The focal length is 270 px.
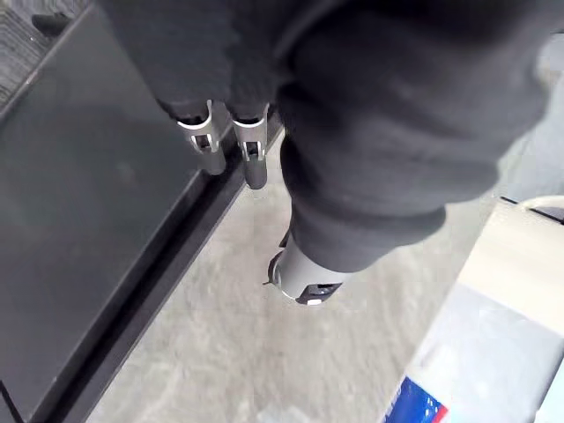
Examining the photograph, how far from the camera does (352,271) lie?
3.23 inches

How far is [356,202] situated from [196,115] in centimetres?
8.8

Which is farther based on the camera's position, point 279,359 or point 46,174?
point 46,174

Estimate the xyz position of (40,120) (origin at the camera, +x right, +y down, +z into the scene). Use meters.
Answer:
(-0.245, -0.100, 0.259)

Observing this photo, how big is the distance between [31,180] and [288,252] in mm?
270

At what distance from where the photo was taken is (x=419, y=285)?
0.425 ft

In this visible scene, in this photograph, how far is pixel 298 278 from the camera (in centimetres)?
9.6

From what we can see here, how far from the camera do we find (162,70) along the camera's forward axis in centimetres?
7.1

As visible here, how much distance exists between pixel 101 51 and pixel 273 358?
1.087 ft

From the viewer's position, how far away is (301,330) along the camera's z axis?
13.7 centimetres

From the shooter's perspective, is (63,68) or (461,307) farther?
(63,68)

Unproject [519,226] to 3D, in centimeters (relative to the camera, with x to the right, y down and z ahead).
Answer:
(15.7, 0.3, 18.3)

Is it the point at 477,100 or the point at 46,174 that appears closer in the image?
the point at 477,100

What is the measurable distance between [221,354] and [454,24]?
0.16 metres

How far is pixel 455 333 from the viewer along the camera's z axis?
0.623 ft

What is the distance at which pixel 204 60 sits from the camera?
6.4 cm

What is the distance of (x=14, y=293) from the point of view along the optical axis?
196 mm

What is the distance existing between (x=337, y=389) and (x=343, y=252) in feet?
0.29

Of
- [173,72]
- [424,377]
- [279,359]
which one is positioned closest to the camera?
[173,72]

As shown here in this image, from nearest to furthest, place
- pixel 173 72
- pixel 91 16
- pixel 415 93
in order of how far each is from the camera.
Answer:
pixel 415 93 < pixel 173 72 < pixel 91 16

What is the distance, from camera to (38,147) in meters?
0.25

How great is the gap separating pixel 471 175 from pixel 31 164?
333mm

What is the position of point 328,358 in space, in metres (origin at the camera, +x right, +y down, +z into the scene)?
(0.019, 0.066, 0.130)
